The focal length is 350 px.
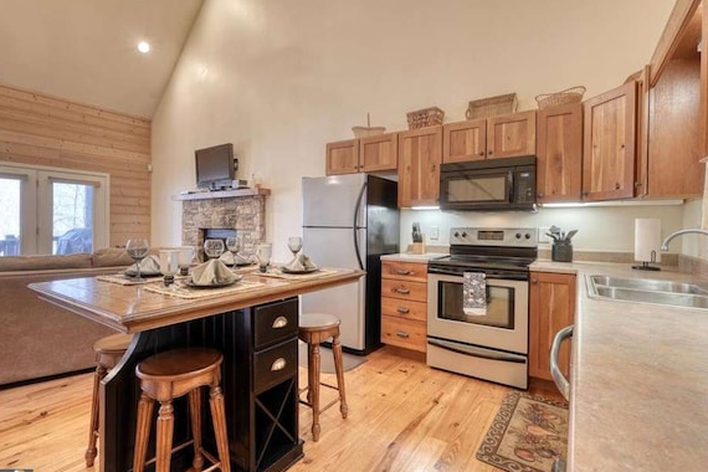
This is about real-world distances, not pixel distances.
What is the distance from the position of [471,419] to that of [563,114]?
2.28 meters

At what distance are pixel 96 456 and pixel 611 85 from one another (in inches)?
165

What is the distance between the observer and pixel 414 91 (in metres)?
3.70

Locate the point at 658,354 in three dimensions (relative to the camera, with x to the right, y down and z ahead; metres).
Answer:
(0.66, 0.26, 0.77)

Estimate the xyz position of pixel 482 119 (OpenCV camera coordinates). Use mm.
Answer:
(1095, -992, 2973)

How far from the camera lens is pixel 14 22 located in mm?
4749

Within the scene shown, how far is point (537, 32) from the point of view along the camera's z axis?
3.07m

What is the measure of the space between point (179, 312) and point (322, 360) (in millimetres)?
2236

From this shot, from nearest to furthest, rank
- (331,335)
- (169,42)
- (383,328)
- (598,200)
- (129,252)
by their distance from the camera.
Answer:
(129,252) < (331,335) < (598,200) < (383,328) < (169,42)

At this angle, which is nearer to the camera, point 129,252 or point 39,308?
point 129,252

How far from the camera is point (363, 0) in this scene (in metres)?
3.98

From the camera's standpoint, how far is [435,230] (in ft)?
11.7

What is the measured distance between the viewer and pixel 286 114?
4.74 m

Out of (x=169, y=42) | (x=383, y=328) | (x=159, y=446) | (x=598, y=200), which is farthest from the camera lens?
(x=169, y=42)

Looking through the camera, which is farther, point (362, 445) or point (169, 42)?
point (169, 42)

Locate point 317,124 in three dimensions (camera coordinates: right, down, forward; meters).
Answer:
(-0.47, -1.41, 4.42)

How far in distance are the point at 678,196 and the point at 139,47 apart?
7.21 metres

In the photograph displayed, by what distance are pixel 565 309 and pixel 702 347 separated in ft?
5.77

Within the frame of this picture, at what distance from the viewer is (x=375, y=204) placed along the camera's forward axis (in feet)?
11.0

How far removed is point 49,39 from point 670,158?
744 centimetres

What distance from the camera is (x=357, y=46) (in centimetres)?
405

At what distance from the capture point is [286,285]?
1.63m

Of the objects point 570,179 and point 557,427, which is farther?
point 570,179
